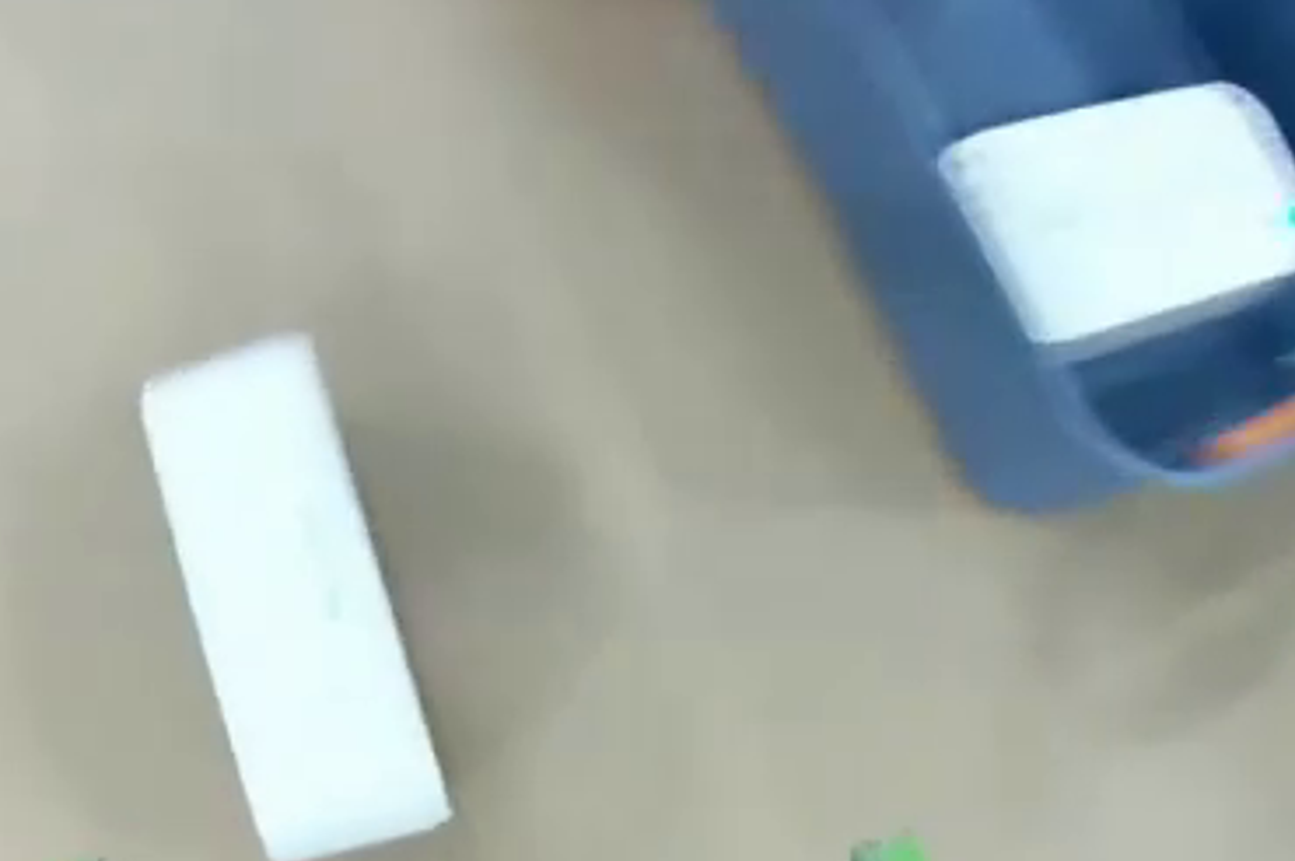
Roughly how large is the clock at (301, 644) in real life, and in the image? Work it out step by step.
Physical size ~ 13.0 cm
Edges: (217, 358), (361, 848)
Apparent size = sqrt((361 - 217)**2 + (848 - 358)**2) = 511 px
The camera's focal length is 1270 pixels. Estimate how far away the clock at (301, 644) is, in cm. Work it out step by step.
Distance from the camera = focal length * physical size / apparent size = 1270 * 13.0 / 511 = 32.3 cm
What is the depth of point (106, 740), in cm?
37.2
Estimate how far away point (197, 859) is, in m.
0.367
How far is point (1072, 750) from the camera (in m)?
0.382
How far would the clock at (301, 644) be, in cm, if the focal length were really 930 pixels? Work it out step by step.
Distance from the camera = focal length * physical size / apparent size = 930 * 13.0 / 511 = 23.7 cm
